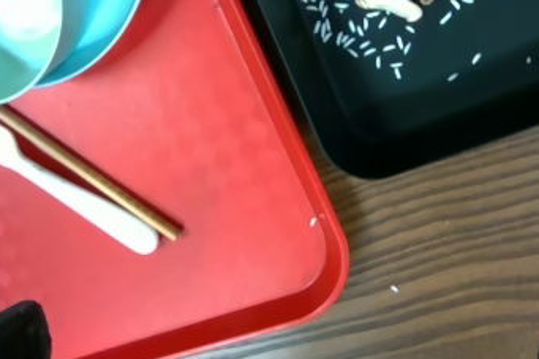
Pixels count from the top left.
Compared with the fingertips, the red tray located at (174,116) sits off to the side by 2.8 in to the left.
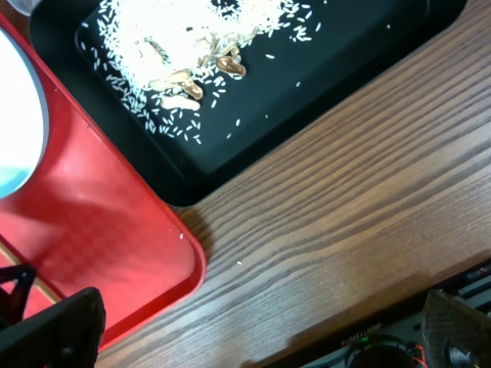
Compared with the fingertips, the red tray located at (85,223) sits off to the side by 7.2 in to the left.
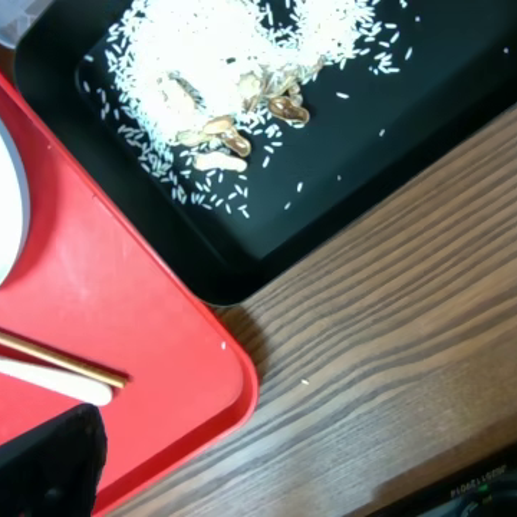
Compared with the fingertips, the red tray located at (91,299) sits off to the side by 6.8 in to the left.
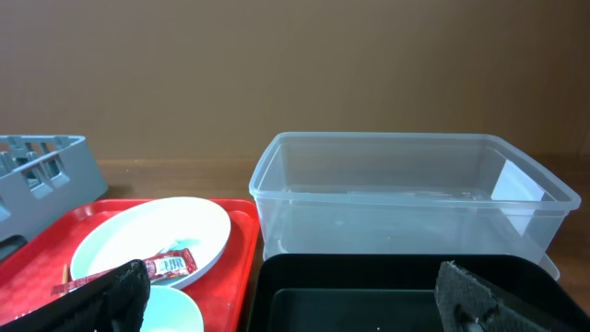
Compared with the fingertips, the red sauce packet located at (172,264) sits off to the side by 5.4 in to the left.
